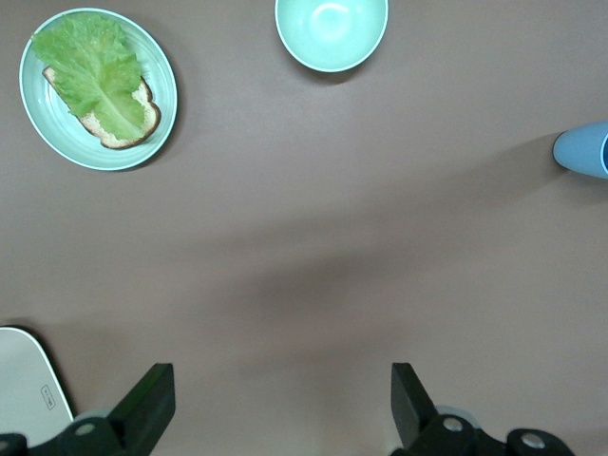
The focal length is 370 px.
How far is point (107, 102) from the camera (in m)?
0.466
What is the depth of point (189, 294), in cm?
56.8
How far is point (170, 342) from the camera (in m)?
0.586
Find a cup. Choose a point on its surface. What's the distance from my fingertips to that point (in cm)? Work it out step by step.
Where the fingertips would meet: at (283, 371), depth ≈ 16.4 cm
Cup: at (579, 149), depth ≈ 47.5 cm
Ahead = object depth − fingertip depth = 47.5 − 16.4 = 31.1 cm
Right of the fingertips ≈ 36.6 cm
Down from the fingertips ≈ -17.0 cm
Total distance = √(ahead² + right² + down²) = √(31.1² + 36.6² + (-17.0)²) = 50.9 cm
